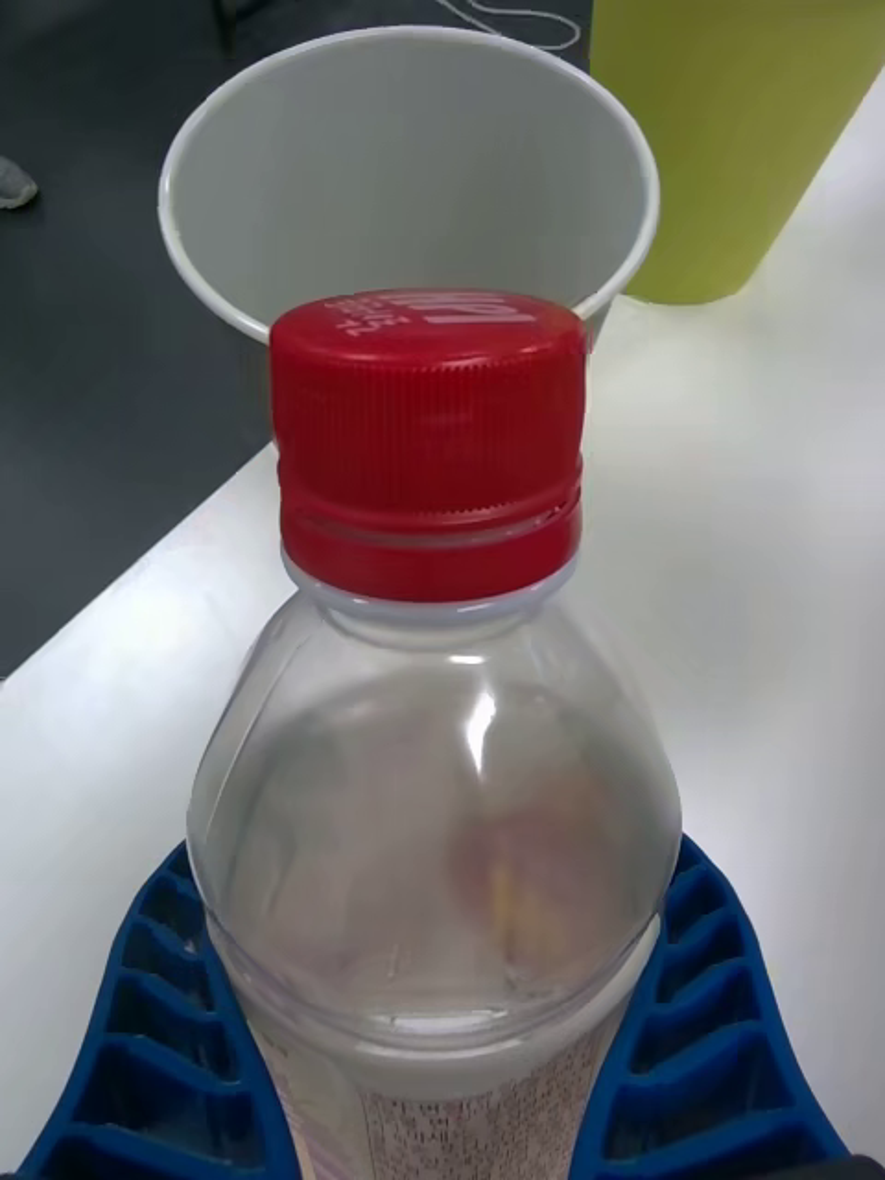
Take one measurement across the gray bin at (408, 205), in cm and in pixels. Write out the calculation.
True size ≈ 20.5 cm
Opposite edges: (158, 189), (656, 178)
Size in the image = √((656 - 158)² + (189 - 178)²) = 498 px
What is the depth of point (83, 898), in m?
0.40
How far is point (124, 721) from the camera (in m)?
0.44
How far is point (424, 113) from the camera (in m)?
0.37
